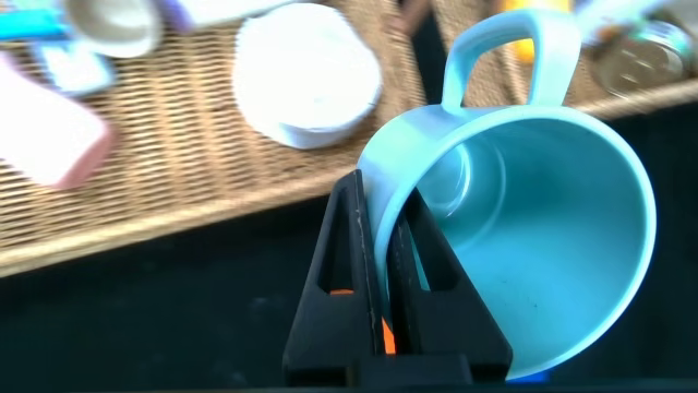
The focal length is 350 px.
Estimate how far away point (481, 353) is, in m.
0.065
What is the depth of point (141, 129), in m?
0.256
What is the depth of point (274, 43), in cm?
24.5
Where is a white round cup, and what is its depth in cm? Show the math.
Pixel: (309, 71)
Opposite edges: (237, 101), (372, 51)
Apparent size = √((372 - 237)² + (101 - 51)²) = 144 px
Physical size ≈ 10.9 cm
Distance from the camera = focal length · physical size / apparent size = 350 · 10.9 / 144 = 26.5 cm
